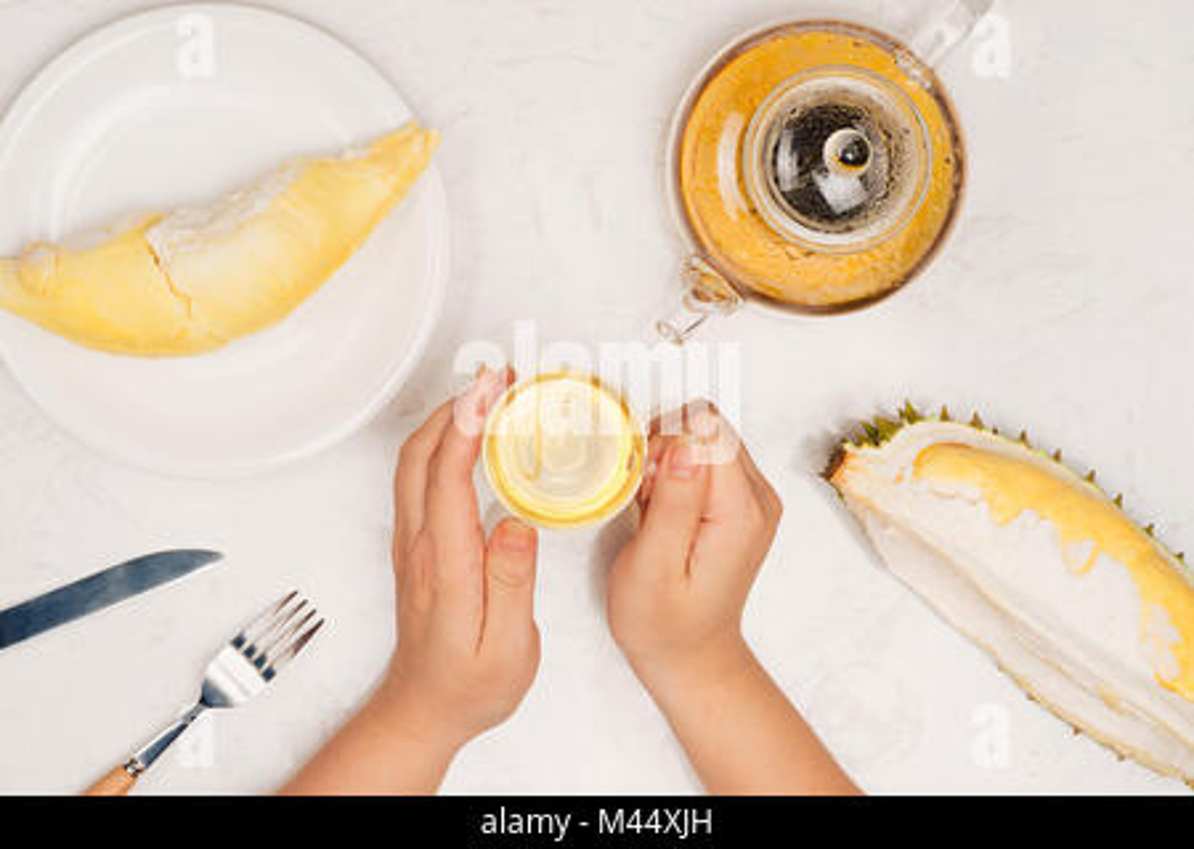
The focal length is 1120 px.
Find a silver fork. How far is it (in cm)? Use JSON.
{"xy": [229, 680], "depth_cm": 52.7}
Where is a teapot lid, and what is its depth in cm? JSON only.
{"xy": [837, 157], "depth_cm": 45.9}
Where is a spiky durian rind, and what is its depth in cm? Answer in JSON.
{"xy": [911, 417], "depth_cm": 53.3}
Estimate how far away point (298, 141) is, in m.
0.500
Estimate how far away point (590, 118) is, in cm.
52.7
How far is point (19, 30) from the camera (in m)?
0.504
